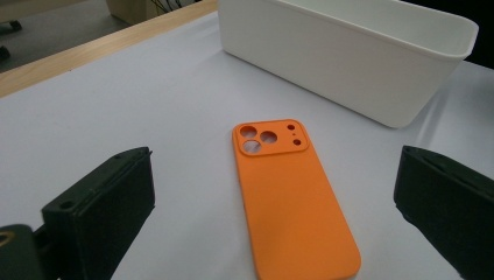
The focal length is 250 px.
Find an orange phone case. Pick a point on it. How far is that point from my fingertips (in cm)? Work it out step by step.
Where the fingertips would meet: at (270, 154), depth ≈ 11.2 cm
Orange phone case: at (295, 197), depth ≈ 20.2 cm
Ahead = object depth - fingertip depth = 20.2 - 11.2 = 9.0 cm
Right of the fingertips ≈ 2.9 cm
Down from the fingertips ≈ 4.0 cm
Distance = √(ahead² + right² + down²) = √(9.0² + 2.9² + 4.0²) = 10.3 cm
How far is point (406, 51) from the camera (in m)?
0.213
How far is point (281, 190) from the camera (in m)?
0.205
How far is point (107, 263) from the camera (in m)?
0.062
